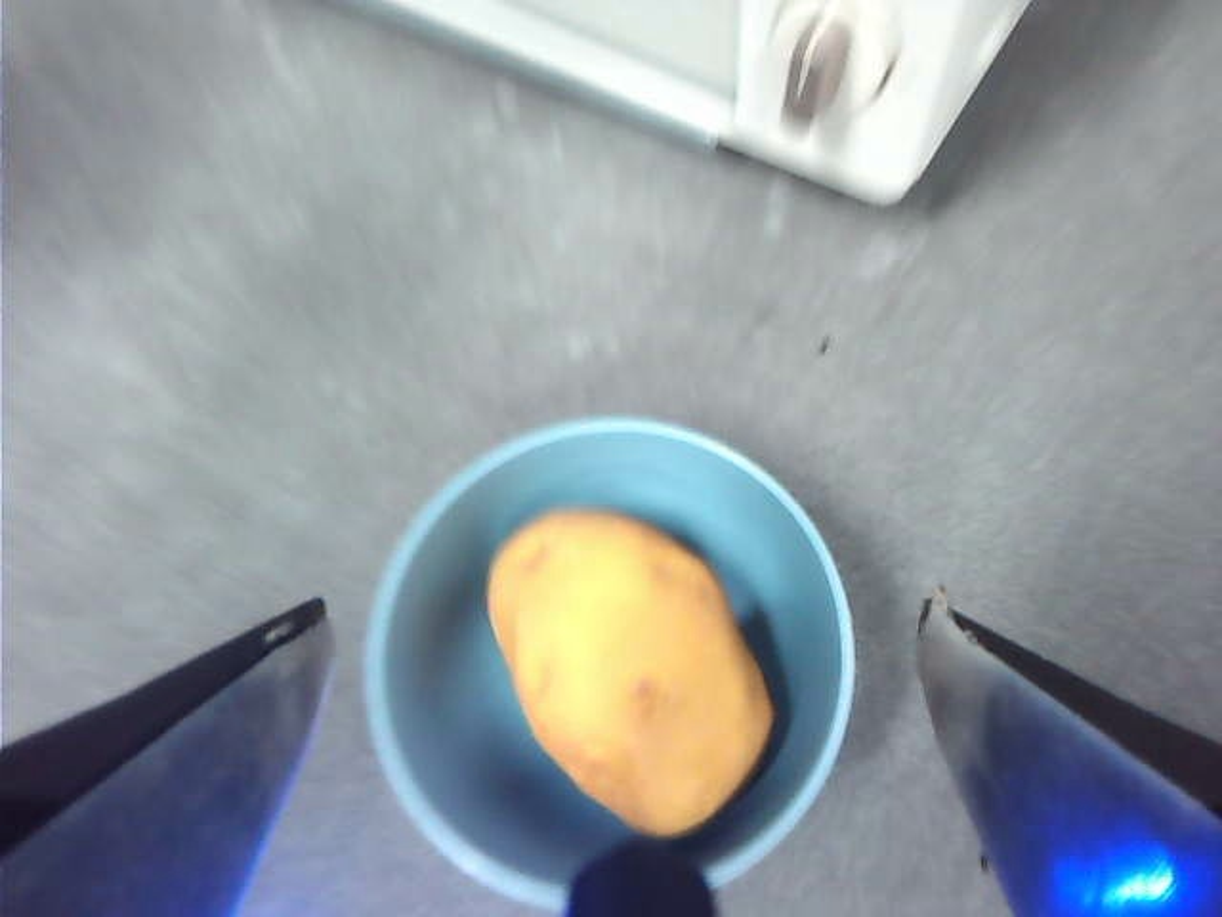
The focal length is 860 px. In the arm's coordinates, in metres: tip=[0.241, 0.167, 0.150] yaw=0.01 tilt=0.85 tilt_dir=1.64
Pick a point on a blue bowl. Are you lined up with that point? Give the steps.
Blue bowl: at (430, 660)
Where the gripper would land, going straight down: (645, 725)
Gap right in the picture ≈ -0.060 m
Gap up in the picture ≈ 0.021 m
Picture right, in the arm's axes = (cos(yaw), sin(yaw)) = (cos(0.01), sin(0.01)) = (1.000, 0.010)
Picture up, in the arm's axes = (-sin(yaw), cos(yaw)) = (-0.010, 1.000)
Move = gap right × picture right + gap up × picture up = -0.060 × (1.000, 0.010) + 0.021 × (-0.010, 1.000) = (-0.060, 0.020) m
New position = tip + move = (0.241, 0.167) + (-0.060, 0.020) = (0.181, 0.187) m
Distance to move = √((-0.060)² + 0.020²) = 0.063 m
Lined up (within 0.02 m)? 0.063 ≥ 0.02, so no
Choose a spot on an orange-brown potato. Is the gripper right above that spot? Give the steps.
Orange-brown potato: at (631, 669)
Where the gripper would land, going straight down: (645, 725)
Gap right in the picture ≈ -0.003 m
Gap up in the picture ≈ 0.013 m
Picture right, in the arm's axes = (cos(yaw), sin(yaw)) = (cos(0.01), sin(0.01)) = (1.000, 0.010)
Picture up, in the arm's axes = (-sin(yaw), cos(yaw)) = (-0.010, 1.000)
Move = gap right × picture right + gap up × picture up = -0.003 × (1.000, 0.010) + 0.013 × (-0.010, 1.000) = (-0.003, 0.013) m
New position = tip + move = (0.241, 0.167) + (-0.003, 0.013) = (0.238, 0.180) m
Distance to move = √((-0.003)² + 0.013²) = 0.013 m
Lined up (within 0.02 m)? 0.013 < 0.02, so yes
